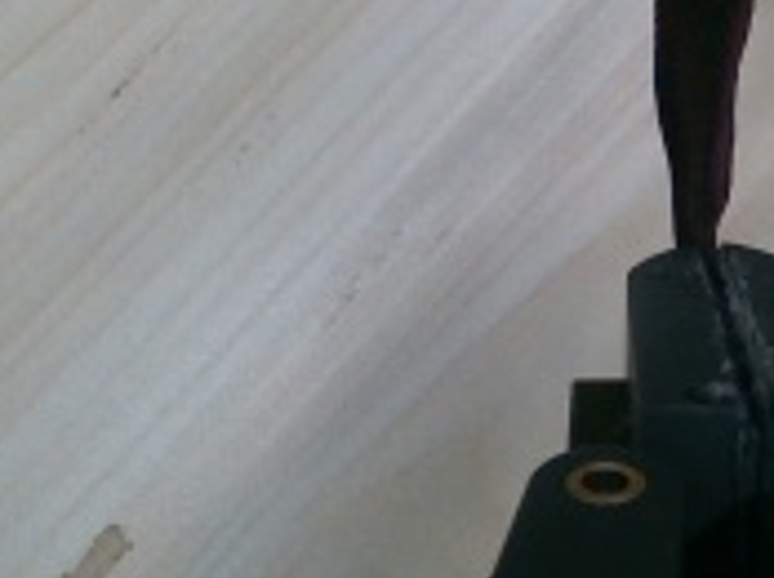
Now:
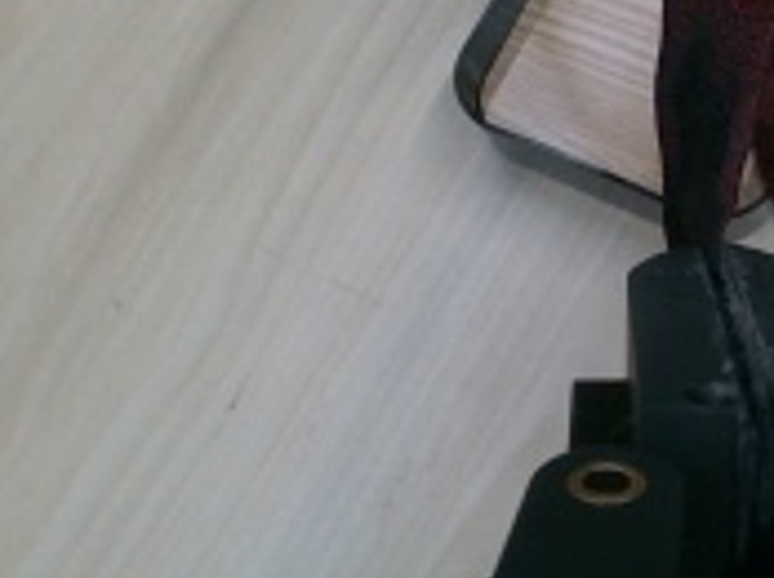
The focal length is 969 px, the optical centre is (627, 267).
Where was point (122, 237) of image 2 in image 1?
out of view
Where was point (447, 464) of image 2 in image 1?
[460, 251]
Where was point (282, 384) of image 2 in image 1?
[209, 72]
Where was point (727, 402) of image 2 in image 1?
on the gripper
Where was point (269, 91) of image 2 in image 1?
out of view
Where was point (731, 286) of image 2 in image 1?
on the gripper
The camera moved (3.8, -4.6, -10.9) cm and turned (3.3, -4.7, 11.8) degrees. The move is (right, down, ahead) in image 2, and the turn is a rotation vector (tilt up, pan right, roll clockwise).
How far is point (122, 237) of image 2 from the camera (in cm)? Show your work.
In image 1: out of view, so can't triangulate
Depth ≈ 30.7 cm
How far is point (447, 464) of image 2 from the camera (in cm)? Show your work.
In image 1: (460, 251)
Lens distortion: small
With the camera's turn undone = (460, 251) rotated by (-3.3, 4.7, -11.8) degrees = (546, 332)
Disparity in y = 332 - 464 = -132 px
Pixels from centre = 332 - 267 = 65 px
Depth = (focal length · move down - pixels from centre · move ahead) / disparity = (969 · (-4.6) - 65 · (-10.9)) / (-132) = (-4457.4 - (-708.5)) / (-132) = -3748.9 / (-132) = 28.4 cm
